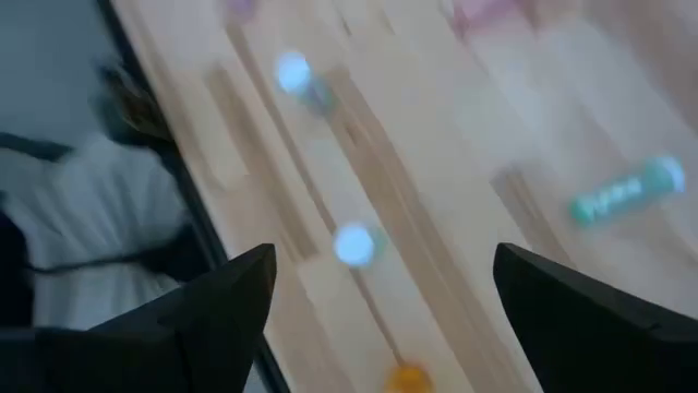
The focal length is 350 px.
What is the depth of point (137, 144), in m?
0.33
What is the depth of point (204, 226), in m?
0.34
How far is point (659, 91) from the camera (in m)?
0.25
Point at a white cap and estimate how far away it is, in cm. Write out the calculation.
Location: (295, 72)
Edges: (276, 76), (310, 69)
Size in the image = √((310 - 276)² + (76 - 69)²) = 35 px
Real size ≈ 2.7 cm
Depth = focal length × real size / size in the image = 350 × 2.7 / 35 = 27.0 cm
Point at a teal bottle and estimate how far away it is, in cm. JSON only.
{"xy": [658, 180], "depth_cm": 24.1}
